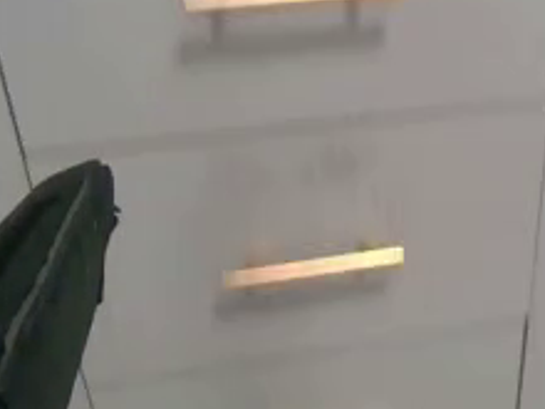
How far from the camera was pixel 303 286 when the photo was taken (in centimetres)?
71.3

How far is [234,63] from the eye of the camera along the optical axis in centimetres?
60.0

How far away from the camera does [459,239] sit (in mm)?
712

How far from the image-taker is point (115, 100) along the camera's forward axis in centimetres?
60.4

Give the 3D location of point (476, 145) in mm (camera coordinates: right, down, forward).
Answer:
(171, -49, 662)

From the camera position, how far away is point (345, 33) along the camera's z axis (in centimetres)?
59.8

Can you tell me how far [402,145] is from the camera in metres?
0.654

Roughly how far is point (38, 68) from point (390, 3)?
0.827ft

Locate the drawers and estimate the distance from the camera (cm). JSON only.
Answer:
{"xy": [291, 87], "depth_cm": 61.5}

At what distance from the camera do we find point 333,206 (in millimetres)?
675

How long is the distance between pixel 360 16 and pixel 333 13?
20mm

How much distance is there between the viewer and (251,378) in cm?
76.1

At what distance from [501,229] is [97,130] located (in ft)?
1.160

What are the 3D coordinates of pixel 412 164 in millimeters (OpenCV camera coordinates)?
(117, -33, 665)

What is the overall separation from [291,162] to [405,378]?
0.275m
